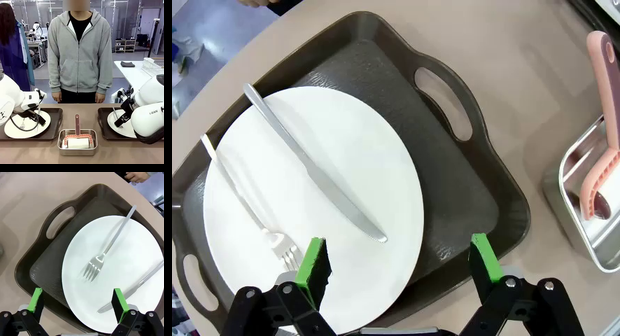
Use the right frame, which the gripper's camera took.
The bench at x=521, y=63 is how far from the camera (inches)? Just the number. 9.5
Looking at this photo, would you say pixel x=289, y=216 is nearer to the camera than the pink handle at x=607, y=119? Nope
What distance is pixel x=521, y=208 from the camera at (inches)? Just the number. 7.9
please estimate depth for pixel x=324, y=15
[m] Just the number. 0.277
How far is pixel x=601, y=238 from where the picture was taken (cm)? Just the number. 20.3
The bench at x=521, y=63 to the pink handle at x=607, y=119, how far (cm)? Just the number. 11.8
